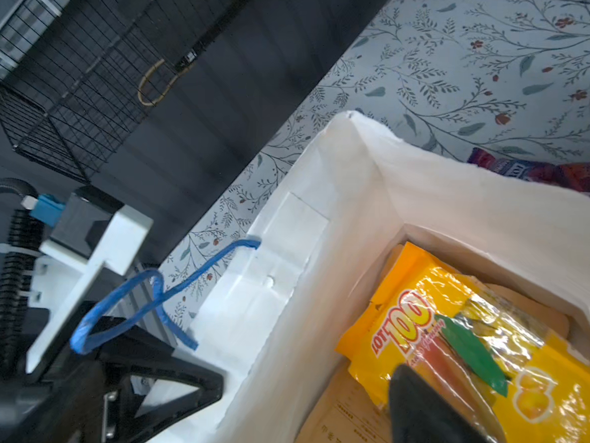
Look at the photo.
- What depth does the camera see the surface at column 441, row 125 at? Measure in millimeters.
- About 488 millimeters.
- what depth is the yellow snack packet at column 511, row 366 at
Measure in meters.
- Looks like 0.281 meters.
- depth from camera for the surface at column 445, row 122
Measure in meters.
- The camera is 0.487 meters from the surface at column 445, row 122.
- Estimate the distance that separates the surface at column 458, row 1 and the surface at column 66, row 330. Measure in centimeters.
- Roughly 65.9 centimeters in a straight line.
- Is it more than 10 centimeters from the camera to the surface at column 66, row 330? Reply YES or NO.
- YES
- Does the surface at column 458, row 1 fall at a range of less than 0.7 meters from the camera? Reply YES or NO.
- YES
